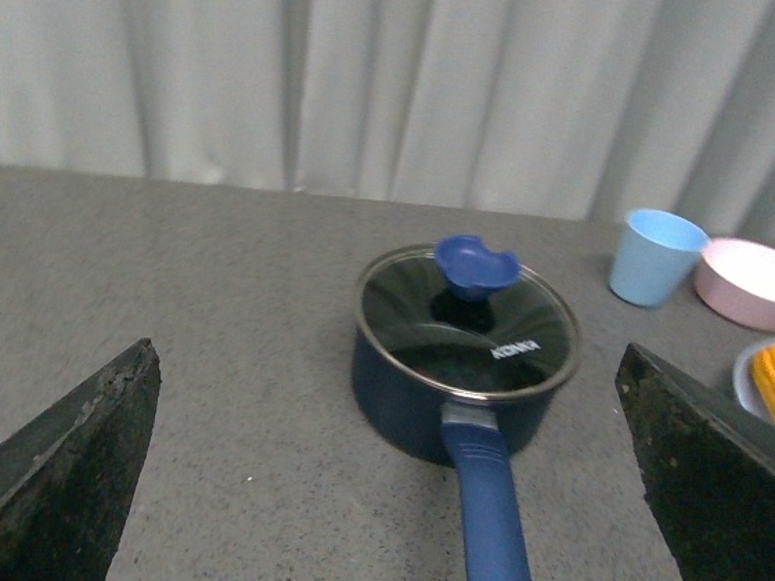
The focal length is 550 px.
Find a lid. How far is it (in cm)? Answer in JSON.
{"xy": [505, 346], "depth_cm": 40.0}
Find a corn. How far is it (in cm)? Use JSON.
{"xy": [764, 360], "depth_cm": 48.2}
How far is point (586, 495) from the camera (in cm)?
39.3
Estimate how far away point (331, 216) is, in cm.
68.6
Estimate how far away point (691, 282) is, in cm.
63.6
